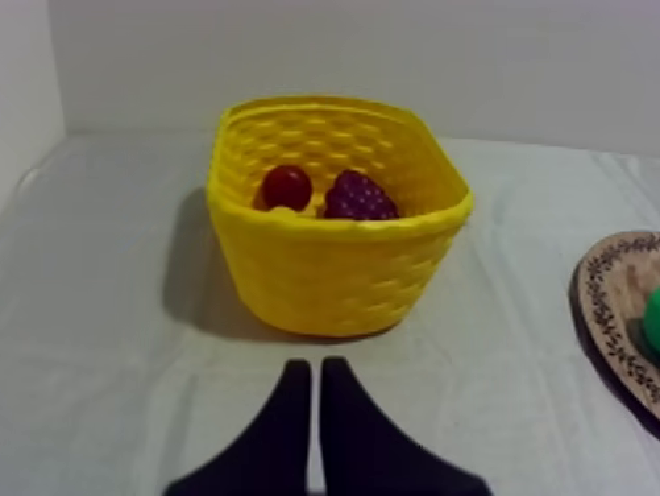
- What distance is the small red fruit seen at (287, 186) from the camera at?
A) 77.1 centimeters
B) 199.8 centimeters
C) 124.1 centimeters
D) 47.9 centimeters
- D
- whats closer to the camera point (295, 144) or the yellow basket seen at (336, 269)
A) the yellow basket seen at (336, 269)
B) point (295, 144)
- A
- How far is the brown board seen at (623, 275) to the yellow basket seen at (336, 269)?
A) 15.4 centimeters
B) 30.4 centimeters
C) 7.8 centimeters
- B
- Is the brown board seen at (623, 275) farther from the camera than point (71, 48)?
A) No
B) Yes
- A
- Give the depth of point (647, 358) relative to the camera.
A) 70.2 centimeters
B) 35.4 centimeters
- B
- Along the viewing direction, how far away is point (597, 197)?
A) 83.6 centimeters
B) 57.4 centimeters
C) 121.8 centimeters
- B
